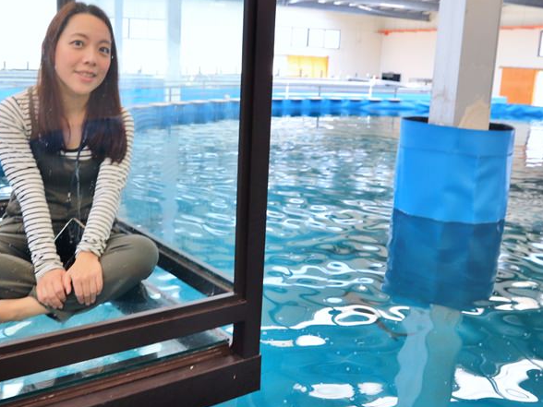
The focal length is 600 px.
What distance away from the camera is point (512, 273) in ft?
10.7

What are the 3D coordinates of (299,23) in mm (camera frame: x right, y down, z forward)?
(1009, -6545, 21863)

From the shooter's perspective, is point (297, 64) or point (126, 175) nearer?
point (126, 175)

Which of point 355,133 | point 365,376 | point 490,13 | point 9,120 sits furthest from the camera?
point 355,133

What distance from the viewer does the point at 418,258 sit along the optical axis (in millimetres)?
3451

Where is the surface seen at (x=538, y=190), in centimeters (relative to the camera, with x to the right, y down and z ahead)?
(241, -12, 554)

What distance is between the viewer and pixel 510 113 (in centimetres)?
1536

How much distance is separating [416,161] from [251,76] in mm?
2989

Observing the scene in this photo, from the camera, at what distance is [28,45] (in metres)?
1.30

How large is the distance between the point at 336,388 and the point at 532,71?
1825 cm

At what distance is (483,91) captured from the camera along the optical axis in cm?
415

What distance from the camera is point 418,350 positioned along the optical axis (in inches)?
91.2

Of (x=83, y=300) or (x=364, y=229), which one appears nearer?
(x=83, y=300)

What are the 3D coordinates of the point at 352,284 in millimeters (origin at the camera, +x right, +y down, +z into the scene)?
(396, 400, 2983)

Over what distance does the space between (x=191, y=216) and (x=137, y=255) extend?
0.77 feet

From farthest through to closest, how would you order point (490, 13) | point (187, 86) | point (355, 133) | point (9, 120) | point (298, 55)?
point (298, 55), point (355, 133), point (490, 13), point (187, 86), point (9, 120)

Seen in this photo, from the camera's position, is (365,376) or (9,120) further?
(365,376)

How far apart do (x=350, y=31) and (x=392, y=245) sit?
20662mm

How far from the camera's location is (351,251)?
3.52 metres

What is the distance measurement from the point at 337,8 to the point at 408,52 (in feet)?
11.3

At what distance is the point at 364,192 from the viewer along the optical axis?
5.17 metres

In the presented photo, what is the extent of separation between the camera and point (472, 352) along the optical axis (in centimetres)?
232

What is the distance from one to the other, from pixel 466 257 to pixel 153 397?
2.43 metres
